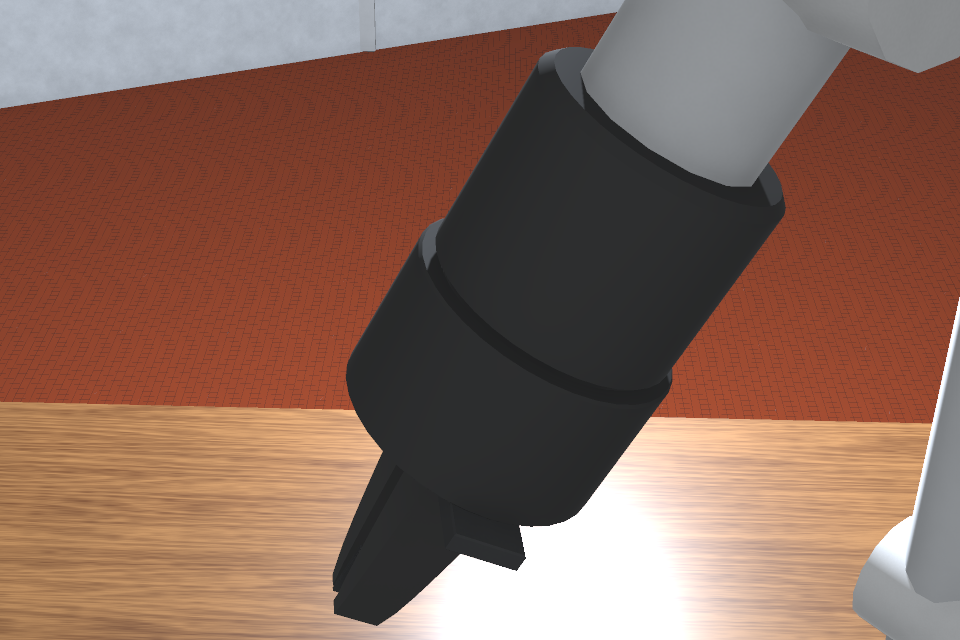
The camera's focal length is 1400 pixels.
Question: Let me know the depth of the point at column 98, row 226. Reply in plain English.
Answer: Maybe 301.1 cm.

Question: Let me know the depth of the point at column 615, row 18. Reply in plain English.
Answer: I'd say 34.6 cm.

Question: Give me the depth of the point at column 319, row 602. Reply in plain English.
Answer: 96.7 cm from the camera.

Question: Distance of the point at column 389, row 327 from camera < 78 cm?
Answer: yes

